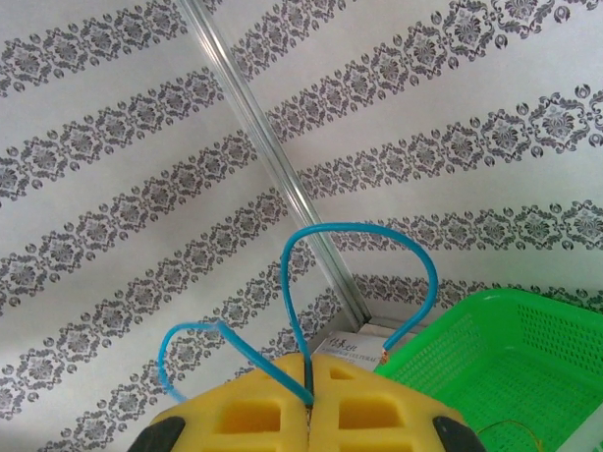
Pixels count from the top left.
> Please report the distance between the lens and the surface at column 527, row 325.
Around 0.565 m.
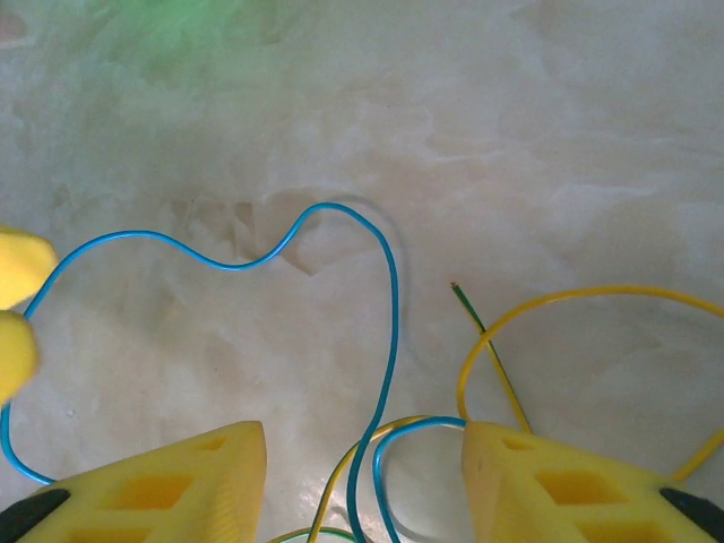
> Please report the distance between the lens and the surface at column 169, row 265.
Around 0.177 m.
